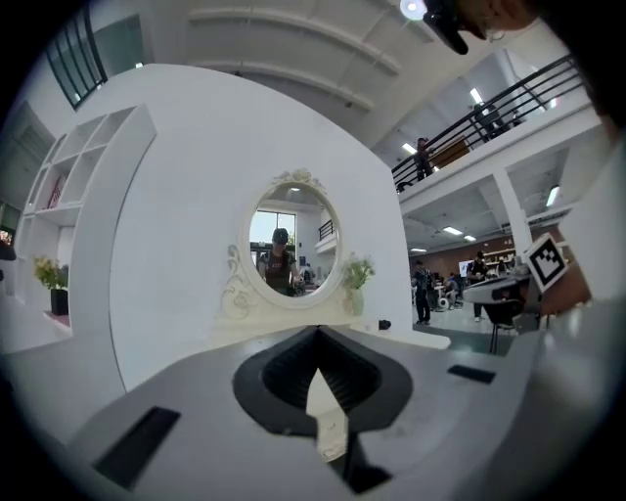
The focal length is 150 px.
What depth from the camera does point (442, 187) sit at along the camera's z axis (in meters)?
2.156

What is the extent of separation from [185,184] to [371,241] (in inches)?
42.41

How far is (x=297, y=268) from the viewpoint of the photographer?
0.697 metres

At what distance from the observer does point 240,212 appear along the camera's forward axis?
618 millimetres

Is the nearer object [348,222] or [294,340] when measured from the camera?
[294,340]

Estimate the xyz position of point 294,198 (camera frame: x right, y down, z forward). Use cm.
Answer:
(-10.7, -28.8, 76.6)

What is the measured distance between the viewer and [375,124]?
11.808 feet

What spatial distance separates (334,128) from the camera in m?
1.030

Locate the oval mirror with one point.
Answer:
(290,246)

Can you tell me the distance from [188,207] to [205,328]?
536mm

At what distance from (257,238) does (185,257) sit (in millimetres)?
331

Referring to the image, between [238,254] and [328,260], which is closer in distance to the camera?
[238,254]

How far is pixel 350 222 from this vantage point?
2.770 ft

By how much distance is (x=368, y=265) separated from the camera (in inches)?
26.62

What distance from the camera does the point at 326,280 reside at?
0.734 meters

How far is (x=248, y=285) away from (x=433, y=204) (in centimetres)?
376.7

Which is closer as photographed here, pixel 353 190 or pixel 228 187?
pixel 228 187

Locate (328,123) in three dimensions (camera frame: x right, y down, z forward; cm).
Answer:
(11.5, -108.6, 101.7)
